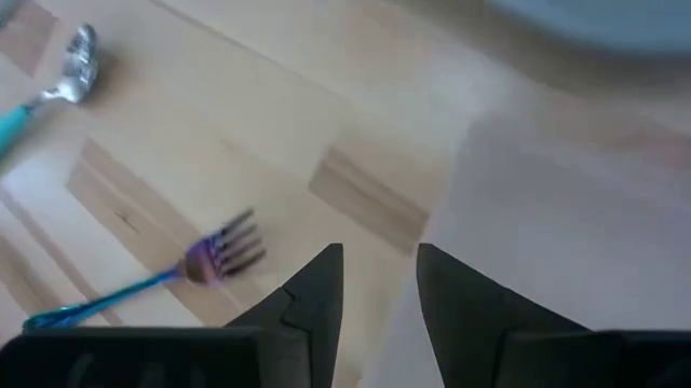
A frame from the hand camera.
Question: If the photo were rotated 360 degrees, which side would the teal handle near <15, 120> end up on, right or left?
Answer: left

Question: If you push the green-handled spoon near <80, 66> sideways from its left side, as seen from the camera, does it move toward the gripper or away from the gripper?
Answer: toward the gripper

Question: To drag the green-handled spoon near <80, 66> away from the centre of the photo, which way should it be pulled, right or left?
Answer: left

